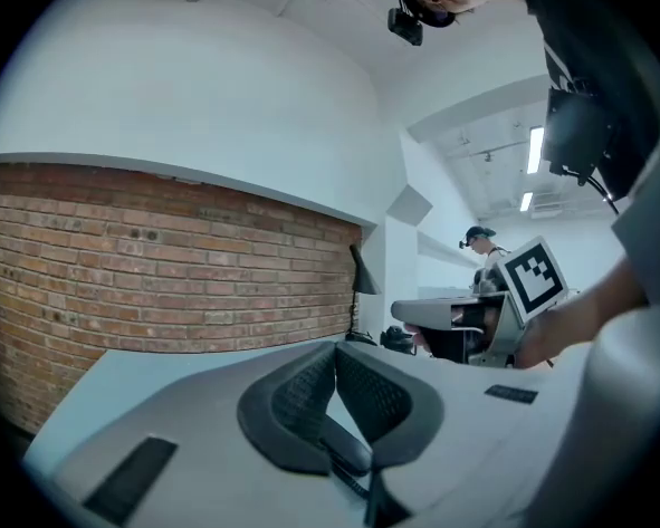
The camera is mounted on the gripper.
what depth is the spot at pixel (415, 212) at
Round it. Approximately 102cm
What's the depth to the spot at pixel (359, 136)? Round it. Approximately 90cm
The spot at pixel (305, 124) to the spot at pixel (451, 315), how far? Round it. Approximately 94cm
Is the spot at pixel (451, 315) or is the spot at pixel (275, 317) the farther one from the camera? The spot at pixel (275, 317)
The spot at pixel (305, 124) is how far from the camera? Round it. Approximately 67cm
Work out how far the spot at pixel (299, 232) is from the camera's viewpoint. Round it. Approximately 81cm
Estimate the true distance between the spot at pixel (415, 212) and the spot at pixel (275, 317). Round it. Approximately 105cm
